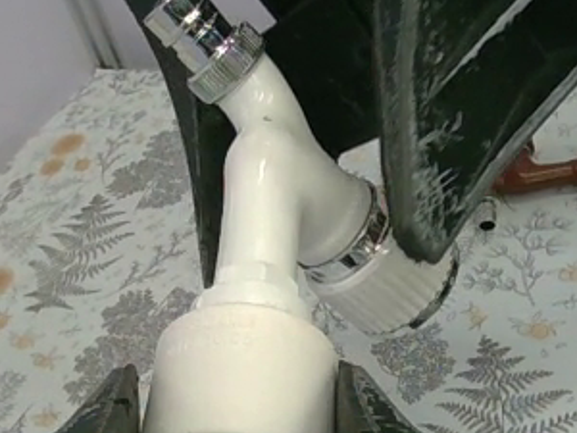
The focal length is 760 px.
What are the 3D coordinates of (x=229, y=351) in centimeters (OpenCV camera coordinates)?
(-1.0, 2.4, 13.1)

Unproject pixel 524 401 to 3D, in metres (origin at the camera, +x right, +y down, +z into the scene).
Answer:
(0.149, 0.117, 0.474)

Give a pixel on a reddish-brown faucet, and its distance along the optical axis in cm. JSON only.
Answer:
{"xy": [552, 176], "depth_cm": 59.9}

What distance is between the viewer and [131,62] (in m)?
1.005

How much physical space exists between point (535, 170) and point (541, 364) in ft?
0.574

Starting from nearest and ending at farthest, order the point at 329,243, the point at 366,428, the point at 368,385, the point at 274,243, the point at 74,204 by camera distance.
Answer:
the point at 366,428 < the point at 368,385 < the point at 274,243 < the point at 329,243 < the point at 74,204

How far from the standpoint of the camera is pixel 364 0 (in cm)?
23.2

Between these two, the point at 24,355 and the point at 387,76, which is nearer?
the point at 387,76

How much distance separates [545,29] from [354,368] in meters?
0.104

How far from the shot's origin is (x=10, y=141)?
34.30 inches

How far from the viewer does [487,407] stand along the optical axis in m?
0.476

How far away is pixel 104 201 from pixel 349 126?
52.8 centimetres

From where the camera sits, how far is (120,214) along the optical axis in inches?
28.50

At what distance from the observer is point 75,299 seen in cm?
64.6

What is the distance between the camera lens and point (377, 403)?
124 mm

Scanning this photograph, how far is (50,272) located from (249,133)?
1.762 feet

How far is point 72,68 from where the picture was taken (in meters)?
0.958

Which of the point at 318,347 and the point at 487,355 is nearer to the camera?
the point at 318,347

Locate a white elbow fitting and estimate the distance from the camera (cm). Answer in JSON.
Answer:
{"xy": [239, 405], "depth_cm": 12.4}
